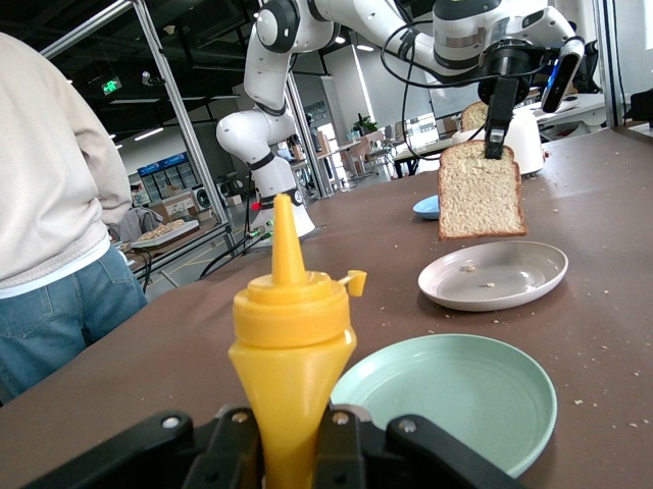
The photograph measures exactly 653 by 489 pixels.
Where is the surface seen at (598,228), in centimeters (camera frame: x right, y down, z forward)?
(43.4, -2.8, 63.1)

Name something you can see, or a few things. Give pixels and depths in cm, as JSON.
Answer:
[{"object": "yellow squeeze bottle", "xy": [291, 326], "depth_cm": 11.4}, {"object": "blue plate", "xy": [429, 207], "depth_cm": 101.7}]

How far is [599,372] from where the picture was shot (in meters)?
0.35

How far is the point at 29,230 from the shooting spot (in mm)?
878

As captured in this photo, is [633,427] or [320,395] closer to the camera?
[320,395]

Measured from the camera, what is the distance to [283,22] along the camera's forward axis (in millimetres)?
802

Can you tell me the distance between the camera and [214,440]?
0.351 feet

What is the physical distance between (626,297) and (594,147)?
967mm

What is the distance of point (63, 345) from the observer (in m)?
0.99

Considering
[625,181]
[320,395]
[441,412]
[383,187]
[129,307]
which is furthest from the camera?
[383,187]

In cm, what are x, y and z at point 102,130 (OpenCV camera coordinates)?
(-61.2, -31.2, 105.6)

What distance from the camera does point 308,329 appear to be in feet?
0.38

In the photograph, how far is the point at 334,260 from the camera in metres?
0.89

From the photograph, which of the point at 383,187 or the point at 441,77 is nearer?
the point at 441,77

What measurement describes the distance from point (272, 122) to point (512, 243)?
2.399 ft

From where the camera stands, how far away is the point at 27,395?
67.5cm

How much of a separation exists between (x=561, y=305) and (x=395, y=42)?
51.4cm

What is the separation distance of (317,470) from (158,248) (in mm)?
2006
